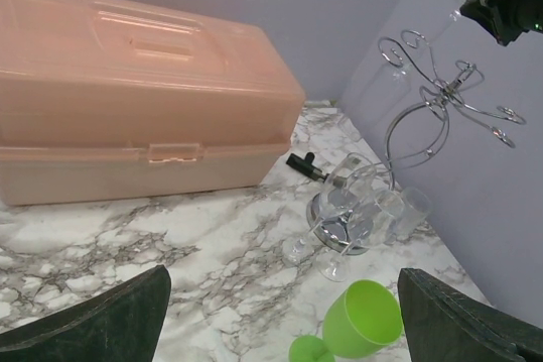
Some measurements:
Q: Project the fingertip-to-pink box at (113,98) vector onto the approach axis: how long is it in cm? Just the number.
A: 32.6
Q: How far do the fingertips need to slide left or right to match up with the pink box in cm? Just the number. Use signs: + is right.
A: -21.3
